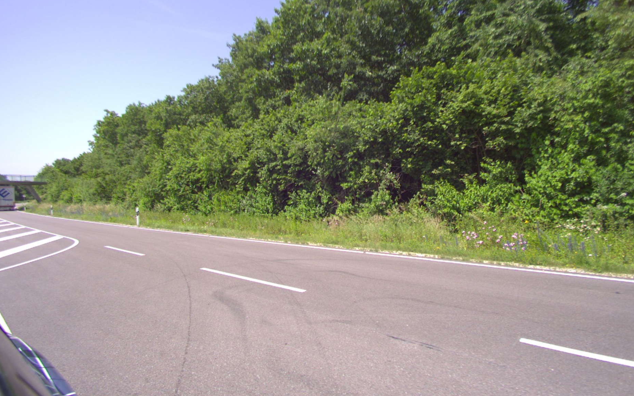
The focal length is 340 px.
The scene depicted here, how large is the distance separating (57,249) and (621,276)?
14.8m

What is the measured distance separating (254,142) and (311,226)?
10171 millimetres

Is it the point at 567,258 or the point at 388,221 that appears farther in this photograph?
the point at 388,221

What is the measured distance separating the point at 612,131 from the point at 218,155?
18.4 metres

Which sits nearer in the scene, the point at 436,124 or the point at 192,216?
the point at 436,124

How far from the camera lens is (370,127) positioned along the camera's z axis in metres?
14.8

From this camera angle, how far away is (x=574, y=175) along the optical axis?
10198mm

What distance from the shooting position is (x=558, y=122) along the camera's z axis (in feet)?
36.4

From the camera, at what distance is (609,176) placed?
32.9ft

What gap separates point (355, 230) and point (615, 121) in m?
8.27

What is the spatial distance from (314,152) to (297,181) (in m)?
2.00

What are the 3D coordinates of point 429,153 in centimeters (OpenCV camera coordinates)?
(441, -168, 1348)

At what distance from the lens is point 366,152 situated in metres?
15.9

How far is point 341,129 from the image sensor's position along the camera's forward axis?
52.4 ft

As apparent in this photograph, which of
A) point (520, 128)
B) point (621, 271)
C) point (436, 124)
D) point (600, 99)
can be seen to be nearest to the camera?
point (621, 271)

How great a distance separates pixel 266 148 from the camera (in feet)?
61.5

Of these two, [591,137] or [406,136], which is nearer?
[591,137]

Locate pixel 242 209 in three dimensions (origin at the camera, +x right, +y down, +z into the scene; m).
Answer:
(-4.55, 0.68, 20.94)

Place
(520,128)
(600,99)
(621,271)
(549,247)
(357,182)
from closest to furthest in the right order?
(621,271), (549,247), (600,99), (520,128), (357,182)

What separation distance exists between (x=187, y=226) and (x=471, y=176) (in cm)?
1397

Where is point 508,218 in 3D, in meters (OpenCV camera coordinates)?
(5.36, 0.56, 9.67)

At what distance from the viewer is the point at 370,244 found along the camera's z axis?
10.8 meters

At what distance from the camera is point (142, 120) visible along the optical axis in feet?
196
